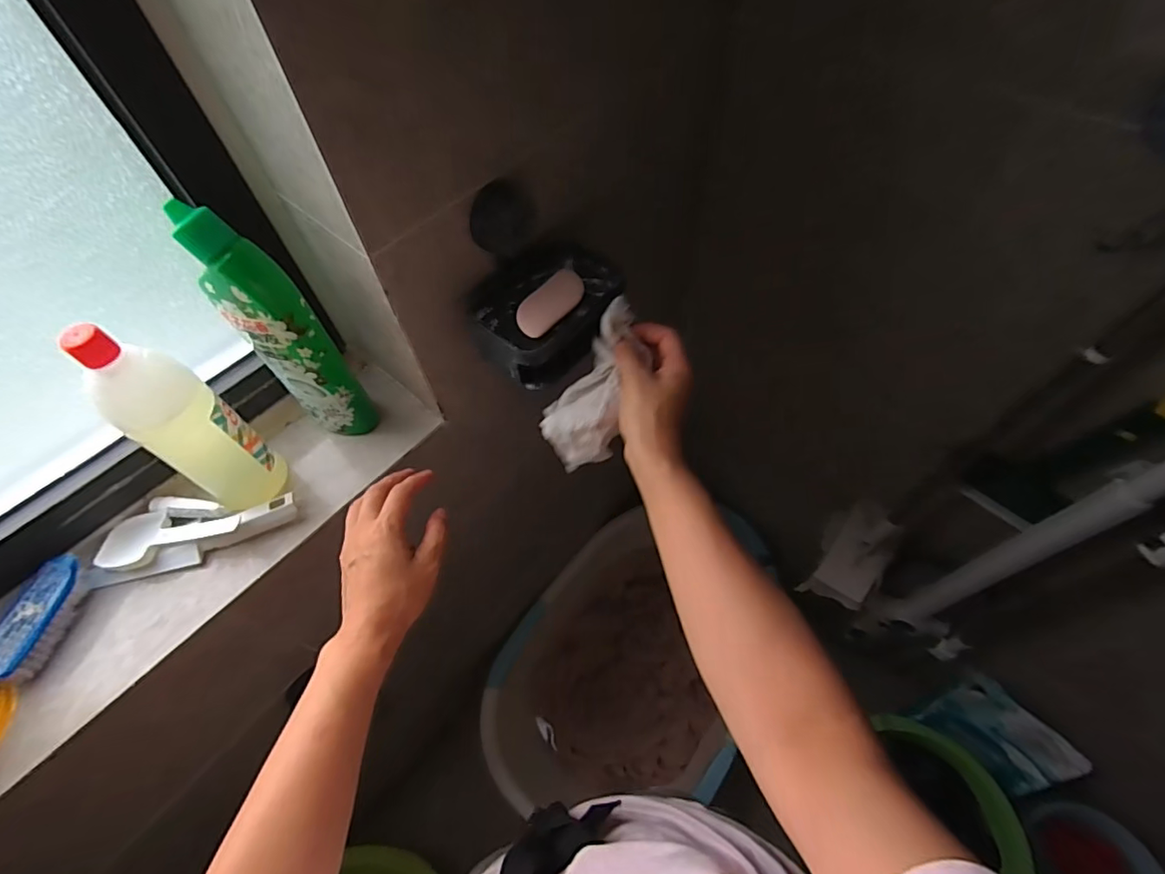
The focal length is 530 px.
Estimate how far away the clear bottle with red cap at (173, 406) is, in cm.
42.2
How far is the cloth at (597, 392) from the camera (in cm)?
46.7
